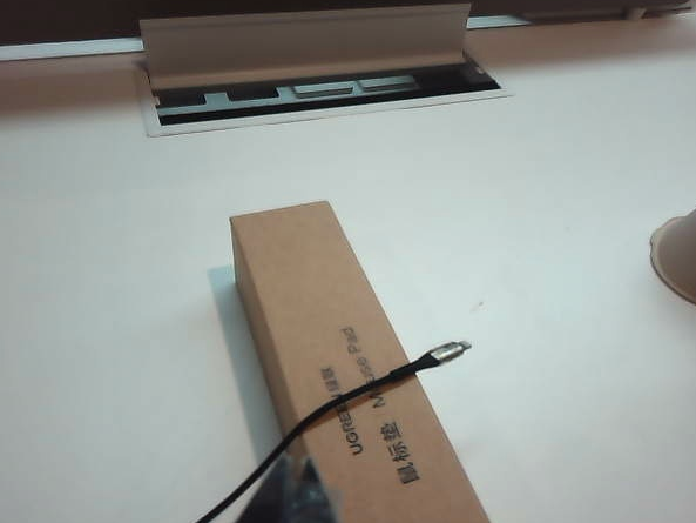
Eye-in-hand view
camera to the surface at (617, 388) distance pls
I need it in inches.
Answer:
14.0 inches.
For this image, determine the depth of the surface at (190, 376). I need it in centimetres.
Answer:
32.6 centimetres.
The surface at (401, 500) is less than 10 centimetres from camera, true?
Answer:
No.
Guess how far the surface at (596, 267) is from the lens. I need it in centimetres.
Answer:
43.0 centimetres.
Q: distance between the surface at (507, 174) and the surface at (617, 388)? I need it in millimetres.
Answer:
223 millimetres.
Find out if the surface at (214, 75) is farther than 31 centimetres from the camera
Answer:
Yes.
